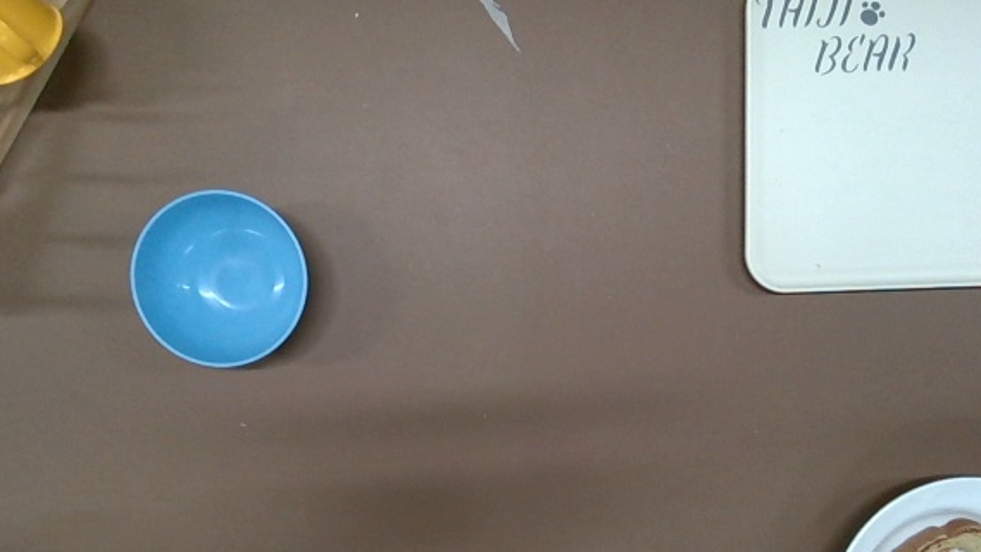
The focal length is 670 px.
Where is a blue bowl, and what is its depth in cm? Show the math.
Position in the image: (216, 266)
Edge pixels: (131, 278), (307, 278)
Apparent size = 307 - 131 = 176 px
Physical size: about 13.0 cm
Distance = focal length * physical size / apparent size = 670 * 13.0 / 176 = 49.5 cm
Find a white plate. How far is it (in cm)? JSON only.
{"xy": [883, 76], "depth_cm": 54.5}
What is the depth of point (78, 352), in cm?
56.0
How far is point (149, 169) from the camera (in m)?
0.547
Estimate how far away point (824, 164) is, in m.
0.551
